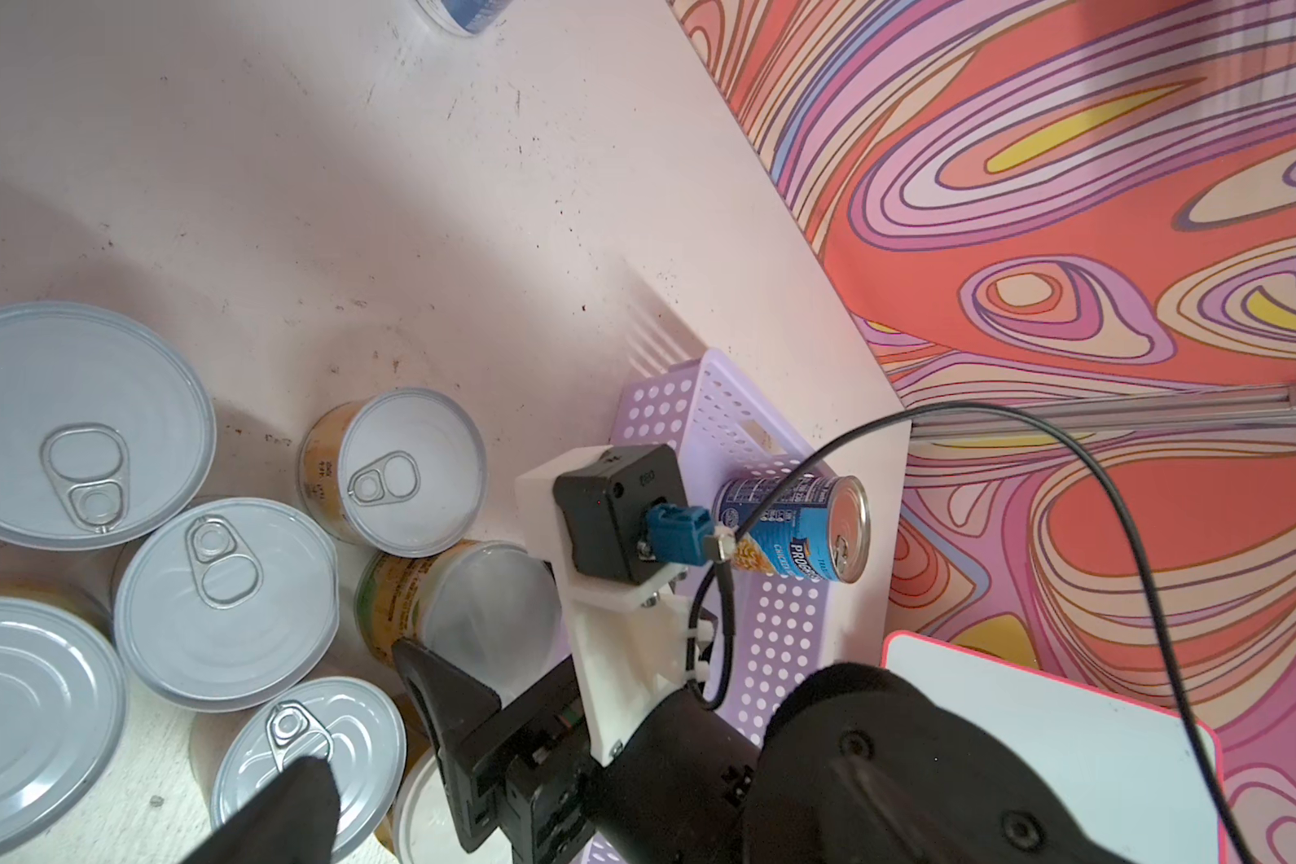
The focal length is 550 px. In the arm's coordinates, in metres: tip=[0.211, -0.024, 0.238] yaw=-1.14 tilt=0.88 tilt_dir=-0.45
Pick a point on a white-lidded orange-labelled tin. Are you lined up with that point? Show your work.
White-lidded orange-labelled tin: at (392, 459)
Spot straight below the gripper: (291, 631)
Offset right in the image ≈ 0.042 m
Offset up in the image ≈ 0.067 m
Image right, in the arm's axes = (cos(yaw), sin(yaw)) = (cos(-1.14), sin(-1.14)) = (0.418, -0.909)
Image up, in the arm's axes = (-sin(yaw), cos(yaw)) = (0.909, 0.418)
Move = offset right × image right + offset up × image up = 0.042 × (0.418, -0.909) + 0.067 × (0.909, 0.418) = (0.078, -0.010) m
New position = tip + move = (0.211, -0.024) + (0.078, -0.010) = (0.289, -0.034) m
Distance to move = √(0.078² + (-0.010)²) = 0.079 m
Lined up (within 0.02 m)? 0.079 ≥ 0.02, so no
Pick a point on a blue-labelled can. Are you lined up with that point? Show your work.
Blue-labelled can: at (805, 541)
Spot straight below the gripper: (291, 631)
Offset right in the image ≈ 0.382 m
Offset up in the image ≈ 0.019 m
Image right, in the arm's axes = (cos(yaw), sin(yaw)) = (cos(-1.14), sin(-1.14)) = (0.418, -0.909)
Image up, in the arm's axes = (-sin(yaw), cos(yaw)) = (0.909, 0.418)
Move = offset right × image right + offset up × image up = 0.382 × (0.418, -0.909) + 0.019 × (0.909, 0.418) = (0.177, -0.339) m
New position = tip + move = (0.211, -0.024) + (0.177, -0.339) = (0.388, -0.363) m
Distance to move = √(0.177² + (-0.339)²) = 0.382 m
Lined up (within 0.02 m)? 0.382 ≥ 0.02, so no
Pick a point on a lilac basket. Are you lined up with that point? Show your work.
Lilac basket: at (718, 449)
Spot straight below the gripper: (291, 631)
Offset right in the image ≈ 0.374 m
Offset up in the image ≈ 0.096 m
Image right, in the arm's axes = (cos(yaw), sin(yaw)) = (cos(-1.14), sin(-1.14)) = (0.418, -0.909)
Image up, in the arm's axes = (-sin(yaw), cos(yaw)) = (0.909, 0.418)
Move = offset right × image right + offset up × image up = 0.374 × (0.418, -0.909) + 0.096 × (0.909, 0.418) = (0.244, -0.300) m
New position = tip + move = (0.211, -0.024) + (0.244, -0.300) = (0.455, -0.324) m
Distance to move = √(0.244² + (-0.300)²) = 0.387 m
Lined up (within 0.02 m)? 0.387 ≥ 0.02, so no
